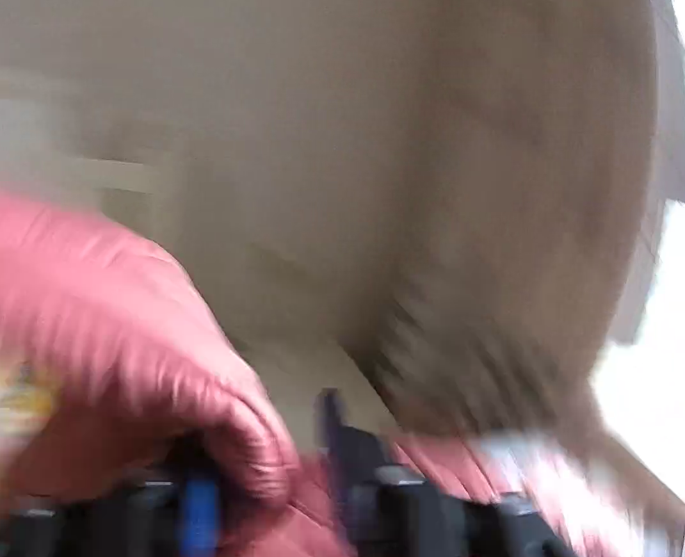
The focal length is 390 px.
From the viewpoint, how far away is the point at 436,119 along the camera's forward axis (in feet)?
3.334

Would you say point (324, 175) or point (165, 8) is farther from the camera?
point (324, 175)

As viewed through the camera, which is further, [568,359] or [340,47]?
[340,47]

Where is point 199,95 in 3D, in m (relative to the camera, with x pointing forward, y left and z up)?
(0.794, 0.310, 0.430)

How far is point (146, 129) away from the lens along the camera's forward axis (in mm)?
776

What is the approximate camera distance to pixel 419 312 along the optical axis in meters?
0.879

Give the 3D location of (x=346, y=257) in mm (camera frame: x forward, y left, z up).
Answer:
(1076, -12, 58)

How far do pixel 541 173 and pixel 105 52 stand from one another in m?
0.971

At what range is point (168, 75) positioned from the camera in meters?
0.751

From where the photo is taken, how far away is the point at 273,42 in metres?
0.812

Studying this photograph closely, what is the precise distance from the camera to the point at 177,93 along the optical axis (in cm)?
77.4

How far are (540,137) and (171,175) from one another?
0.820 metres

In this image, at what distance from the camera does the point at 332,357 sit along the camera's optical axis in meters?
0.865

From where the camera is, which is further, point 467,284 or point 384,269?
point 384,269

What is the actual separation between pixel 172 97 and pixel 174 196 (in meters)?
0.239

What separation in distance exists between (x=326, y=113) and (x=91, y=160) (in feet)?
1.882

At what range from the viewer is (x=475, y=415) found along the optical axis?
0.739 m

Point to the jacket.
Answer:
[52,294]
